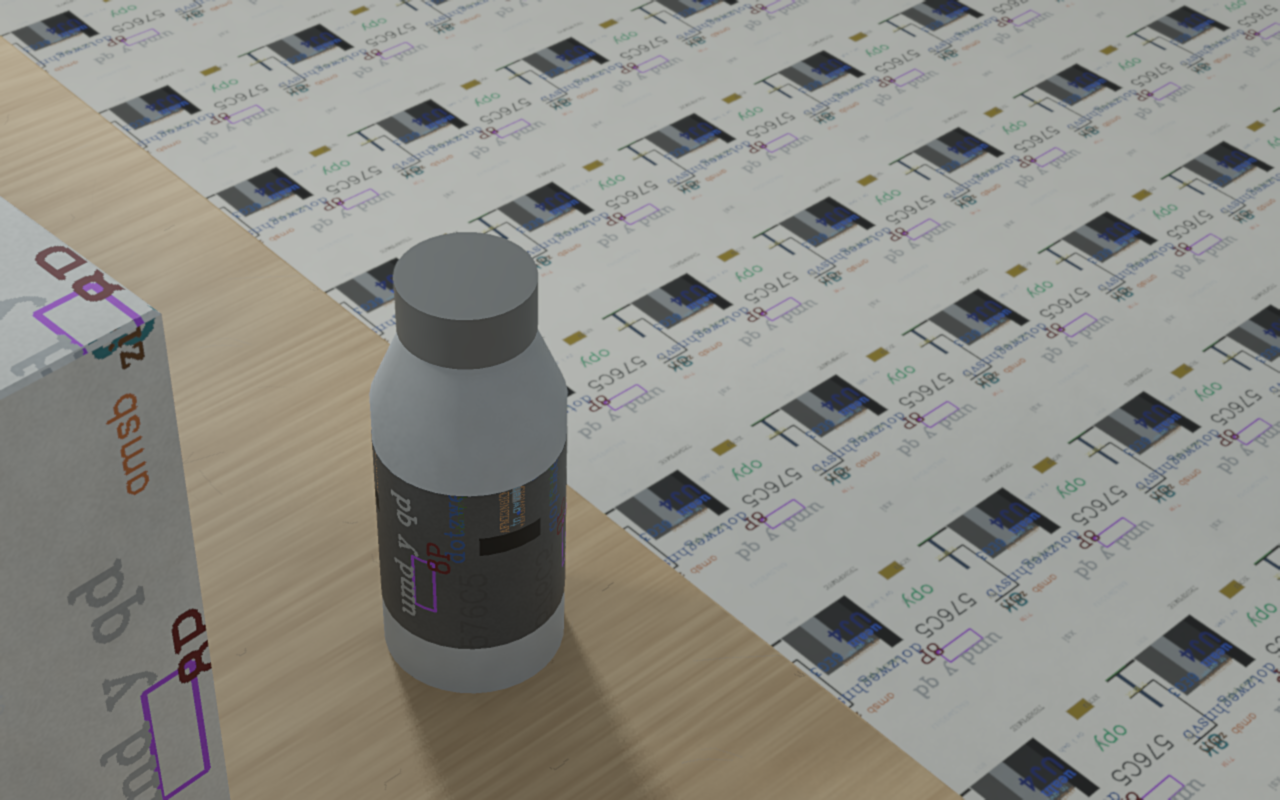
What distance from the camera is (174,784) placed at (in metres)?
0.350

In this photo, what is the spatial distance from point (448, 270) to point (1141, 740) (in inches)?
37.04

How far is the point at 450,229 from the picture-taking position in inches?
65.32

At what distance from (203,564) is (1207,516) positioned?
3.407 feet

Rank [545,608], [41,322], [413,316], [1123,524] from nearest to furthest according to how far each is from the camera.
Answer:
1. [41,322]
2. [413,316]
3. [545,608]
4. [1123,524]

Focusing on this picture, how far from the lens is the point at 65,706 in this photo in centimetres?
32.0

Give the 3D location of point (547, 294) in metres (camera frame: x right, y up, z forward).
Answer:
(-0.069, 0.078, 1.602)

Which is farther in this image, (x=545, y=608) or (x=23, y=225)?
(x=545, y=608)

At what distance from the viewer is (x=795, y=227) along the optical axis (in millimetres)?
1676

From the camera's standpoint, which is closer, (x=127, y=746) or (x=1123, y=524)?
(x=127, y=746)

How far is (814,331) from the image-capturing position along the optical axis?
1579mm

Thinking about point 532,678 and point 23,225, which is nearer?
point 23,225

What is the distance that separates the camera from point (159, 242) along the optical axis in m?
0.625

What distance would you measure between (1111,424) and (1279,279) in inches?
9.24

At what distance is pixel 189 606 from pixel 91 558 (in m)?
0.025

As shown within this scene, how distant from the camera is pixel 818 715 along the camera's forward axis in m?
0.496

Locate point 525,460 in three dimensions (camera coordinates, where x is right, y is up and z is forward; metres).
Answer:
(-0.024, -0.013, 0.456)

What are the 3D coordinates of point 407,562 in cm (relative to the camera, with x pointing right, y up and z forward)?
(-5.1, -3.6, 47.6)

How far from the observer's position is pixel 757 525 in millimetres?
1422

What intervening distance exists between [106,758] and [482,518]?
0.462 feet

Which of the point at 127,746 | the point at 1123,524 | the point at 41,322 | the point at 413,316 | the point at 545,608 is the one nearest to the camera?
the point at 41,322

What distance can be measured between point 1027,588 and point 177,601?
43.68 inches

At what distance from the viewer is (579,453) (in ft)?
4.822
